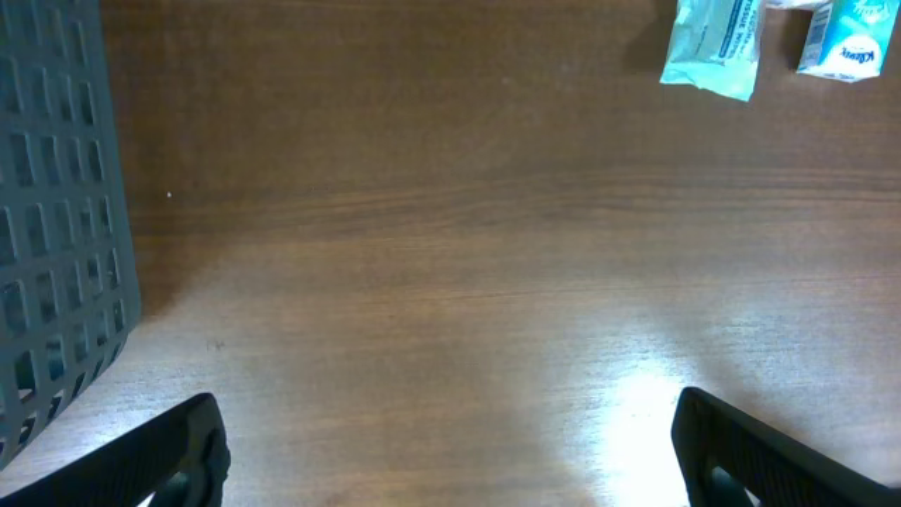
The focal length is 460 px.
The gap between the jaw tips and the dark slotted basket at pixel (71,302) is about 0.298 m.
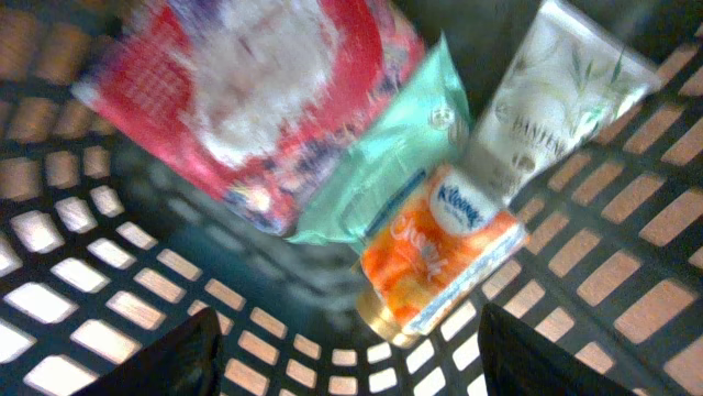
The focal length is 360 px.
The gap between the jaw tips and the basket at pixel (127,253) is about 0.177 m.
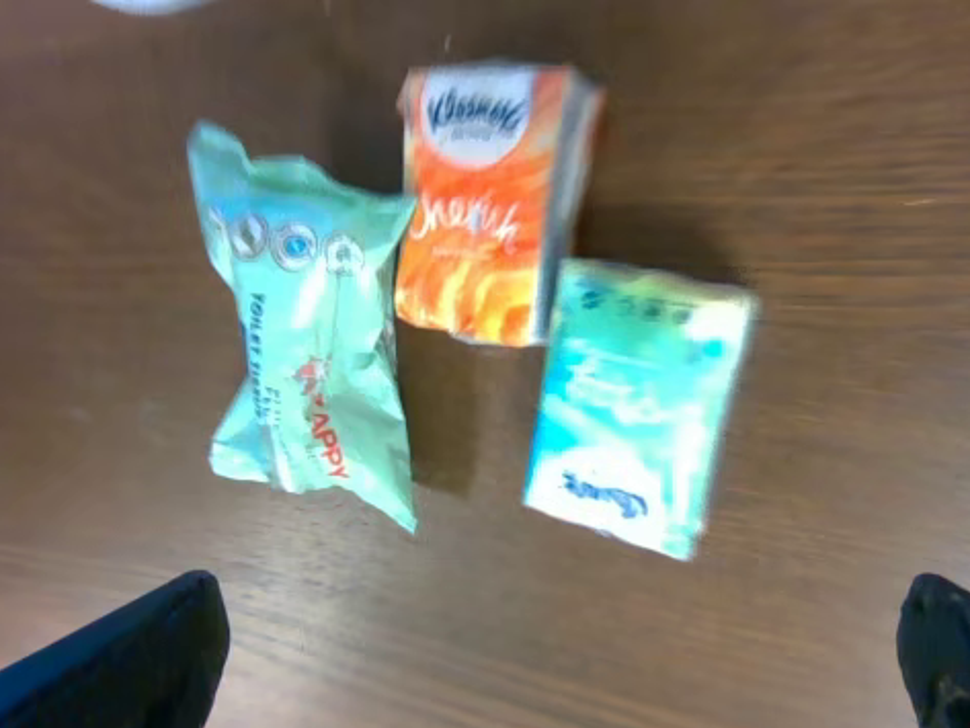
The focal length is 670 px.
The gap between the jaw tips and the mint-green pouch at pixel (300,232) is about 0.155 m.
